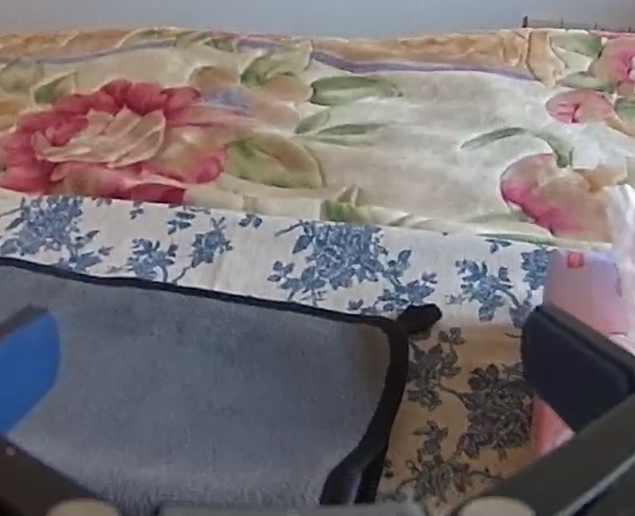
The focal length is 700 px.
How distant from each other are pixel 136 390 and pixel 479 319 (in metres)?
0.201

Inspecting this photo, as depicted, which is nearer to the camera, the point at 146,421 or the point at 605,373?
the point at 605,373

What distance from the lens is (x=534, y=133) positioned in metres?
0.654

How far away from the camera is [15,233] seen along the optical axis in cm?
49.4

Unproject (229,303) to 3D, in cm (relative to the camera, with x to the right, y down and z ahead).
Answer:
(-5.2, 2.7, 41.4)

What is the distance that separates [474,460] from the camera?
0.321 m

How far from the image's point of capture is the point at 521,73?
75.7 cm

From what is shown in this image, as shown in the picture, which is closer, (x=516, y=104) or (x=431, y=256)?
(x=431, y=256)

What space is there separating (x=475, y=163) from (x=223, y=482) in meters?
0.416

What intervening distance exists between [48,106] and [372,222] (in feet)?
1.416

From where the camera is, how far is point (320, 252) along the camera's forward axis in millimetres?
472

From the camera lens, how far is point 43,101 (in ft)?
2.463

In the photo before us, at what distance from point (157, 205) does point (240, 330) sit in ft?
0.545

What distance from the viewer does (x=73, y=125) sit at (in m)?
0.704

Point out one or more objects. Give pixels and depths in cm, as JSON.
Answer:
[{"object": "towel", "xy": [196, 377], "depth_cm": 36.2}]

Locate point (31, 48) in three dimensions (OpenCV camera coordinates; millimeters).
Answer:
(-397, -281, 886)

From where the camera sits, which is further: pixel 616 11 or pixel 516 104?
pixel 616 11

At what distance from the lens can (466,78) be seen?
75.1 cm
